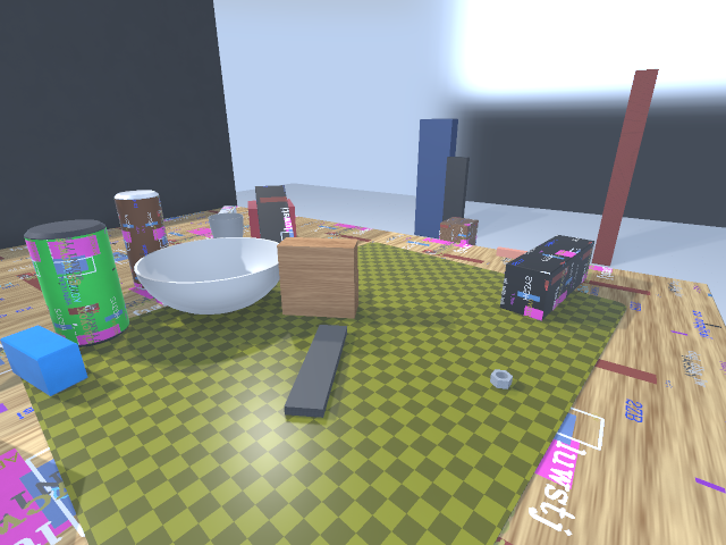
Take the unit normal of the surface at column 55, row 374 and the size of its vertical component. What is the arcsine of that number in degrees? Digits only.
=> 0
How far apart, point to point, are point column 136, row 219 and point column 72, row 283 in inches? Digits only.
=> 6.0
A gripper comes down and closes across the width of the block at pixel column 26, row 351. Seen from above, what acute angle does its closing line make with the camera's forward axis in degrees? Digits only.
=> 29
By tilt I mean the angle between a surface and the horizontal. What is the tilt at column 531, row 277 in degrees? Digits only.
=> 90
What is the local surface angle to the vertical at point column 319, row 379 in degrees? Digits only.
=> 90
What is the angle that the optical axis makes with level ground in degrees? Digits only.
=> 21
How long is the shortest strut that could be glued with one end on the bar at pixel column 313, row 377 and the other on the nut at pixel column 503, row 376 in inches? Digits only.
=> 5.5
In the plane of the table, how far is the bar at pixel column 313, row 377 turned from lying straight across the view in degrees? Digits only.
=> 84
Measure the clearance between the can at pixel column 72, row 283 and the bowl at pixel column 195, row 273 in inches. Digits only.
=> 0.6
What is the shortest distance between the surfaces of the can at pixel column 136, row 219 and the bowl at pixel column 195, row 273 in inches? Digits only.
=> 0.7
